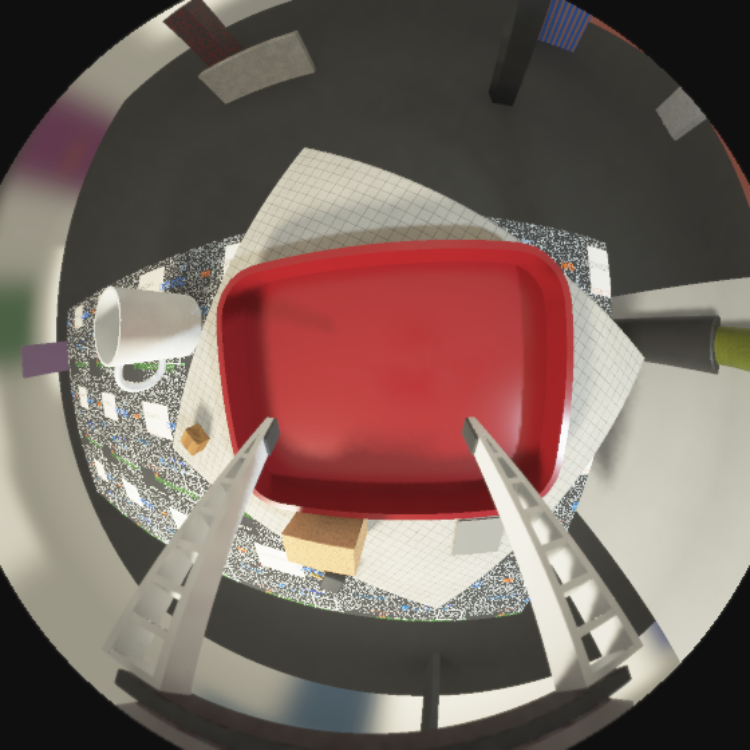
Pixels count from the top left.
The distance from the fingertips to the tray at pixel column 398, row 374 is eleven centimetres.
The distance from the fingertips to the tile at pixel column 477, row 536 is twenty-two centimetres.
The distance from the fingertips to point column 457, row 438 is thirteen centimetres.
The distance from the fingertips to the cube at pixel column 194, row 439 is twenty-five centimetres.
